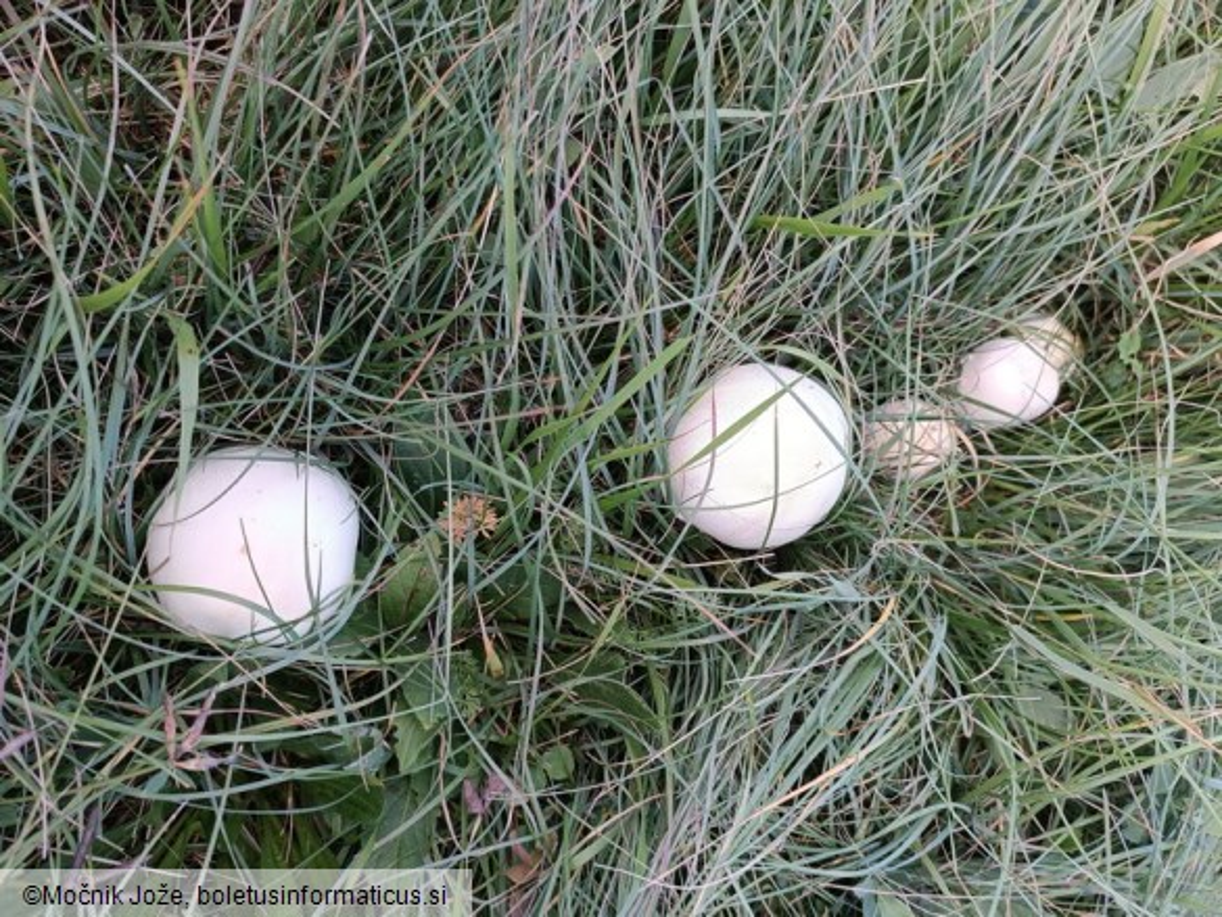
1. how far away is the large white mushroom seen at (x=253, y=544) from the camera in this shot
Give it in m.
About 0.606 meters.
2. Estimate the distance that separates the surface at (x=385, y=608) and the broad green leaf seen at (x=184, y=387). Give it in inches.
About 4.9 inches.
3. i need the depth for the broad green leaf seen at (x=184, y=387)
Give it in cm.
About 60.2 centimeters.
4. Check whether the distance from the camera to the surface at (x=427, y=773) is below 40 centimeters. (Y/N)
N.
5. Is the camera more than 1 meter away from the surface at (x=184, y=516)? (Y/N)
N.
